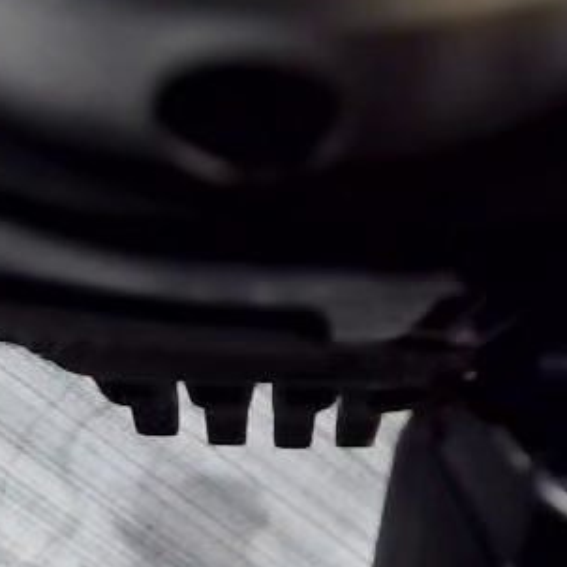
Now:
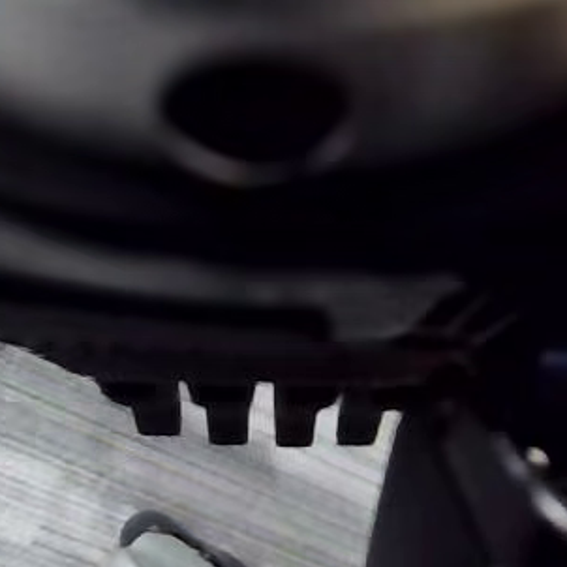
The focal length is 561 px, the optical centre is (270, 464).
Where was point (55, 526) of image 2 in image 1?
out of view
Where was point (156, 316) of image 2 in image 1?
on the gripper
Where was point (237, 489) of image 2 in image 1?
[277, 566]
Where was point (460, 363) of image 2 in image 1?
on the gripper
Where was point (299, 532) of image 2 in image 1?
out of view
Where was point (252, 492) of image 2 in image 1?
out of view
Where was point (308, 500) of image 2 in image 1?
out of view
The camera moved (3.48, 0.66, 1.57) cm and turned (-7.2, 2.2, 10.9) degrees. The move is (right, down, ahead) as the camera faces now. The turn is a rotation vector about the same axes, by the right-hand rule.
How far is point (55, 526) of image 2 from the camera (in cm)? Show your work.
Same point in image 1: out of view, so can't triangulate
Depth ≈ 57.7 cm
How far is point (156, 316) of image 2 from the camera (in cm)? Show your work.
Same point in image 1: it moves with the camera, so can't triangulate
Depth ≈ 6.0 cm
